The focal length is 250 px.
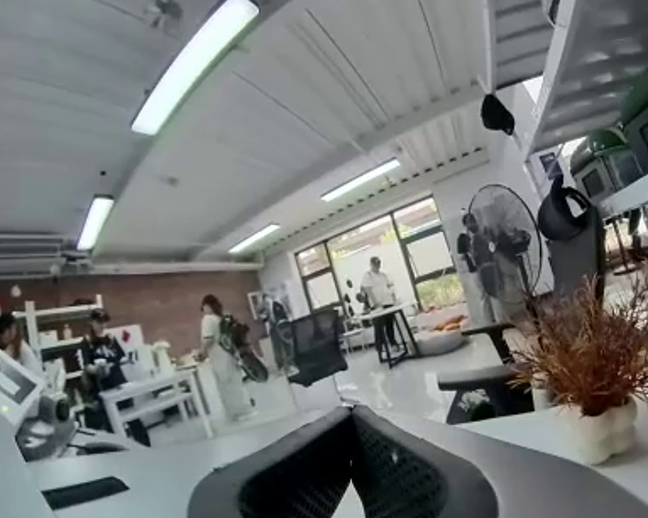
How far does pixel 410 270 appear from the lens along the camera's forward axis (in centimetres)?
438.6

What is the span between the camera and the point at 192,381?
80.60 inches

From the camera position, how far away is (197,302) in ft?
15.93

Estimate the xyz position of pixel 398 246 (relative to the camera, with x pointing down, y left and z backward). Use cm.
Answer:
(-23.7, -131.1, -440.3)

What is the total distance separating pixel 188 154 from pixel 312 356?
7.999 ft

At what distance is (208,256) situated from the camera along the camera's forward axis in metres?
4.93

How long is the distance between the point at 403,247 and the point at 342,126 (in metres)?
2.40

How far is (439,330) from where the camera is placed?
3.27m

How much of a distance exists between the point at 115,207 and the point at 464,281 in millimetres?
4895

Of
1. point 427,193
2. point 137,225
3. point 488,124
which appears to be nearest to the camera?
point 488,124

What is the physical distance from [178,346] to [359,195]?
14.210ft

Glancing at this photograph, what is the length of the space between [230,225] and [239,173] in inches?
51.63

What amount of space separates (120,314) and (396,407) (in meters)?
4.48

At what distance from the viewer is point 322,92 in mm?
2263

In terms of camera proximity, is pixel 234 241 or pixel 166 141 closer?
pixel 166 141

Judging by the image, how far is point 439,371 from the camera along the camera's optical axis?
2.43 m

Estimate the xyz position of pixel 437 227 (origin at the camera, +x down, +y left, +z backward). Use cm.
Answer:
(-57.7, -197.3, -422.5)

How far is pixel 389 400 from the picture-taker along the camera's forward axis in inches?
84.38

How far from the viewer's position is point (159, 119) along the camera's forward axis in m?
1.59

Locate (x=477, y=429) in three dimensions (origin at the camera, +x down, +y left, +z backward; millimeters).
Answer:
(319, -287, -369)

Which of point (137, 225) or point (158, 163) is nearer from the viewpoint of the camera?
point (158, 163)

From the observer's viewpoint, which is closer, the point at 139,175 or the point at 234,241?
the point at 139,175

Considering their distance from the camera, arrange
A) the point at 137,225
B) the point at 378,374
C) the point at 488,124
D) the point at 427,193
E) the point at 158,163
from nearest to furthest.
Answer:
the point at 488,124, the point at 158,163, the point at 378,374, the point at 137,225, the point at 427,193
